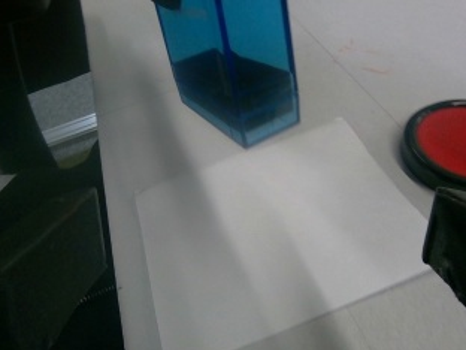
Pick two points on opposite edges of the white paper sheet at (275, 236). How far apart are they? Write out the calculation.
True size ≈ 14.8 cm
Endpoints: (150, 284), (396, 191)
Apparent size = sqrt((396 - 150)^2 + (284 - 191)^2) = 263 px
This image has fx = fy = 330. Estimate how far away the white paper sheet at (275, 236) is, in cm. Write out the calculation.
Distance = focal length * true size / apparent size = 330 * 14.8 / 263 = 18.6 cm
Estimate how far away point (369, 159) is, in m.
0.20
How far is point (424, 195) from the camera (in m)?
0.18
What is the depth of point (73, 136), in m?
1.24
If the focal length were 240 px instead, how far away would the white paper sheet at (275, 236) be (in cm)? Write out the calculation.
Distance = focal length * true size / apparent size = 240 * 14.8 / 263 = 13.5 cm
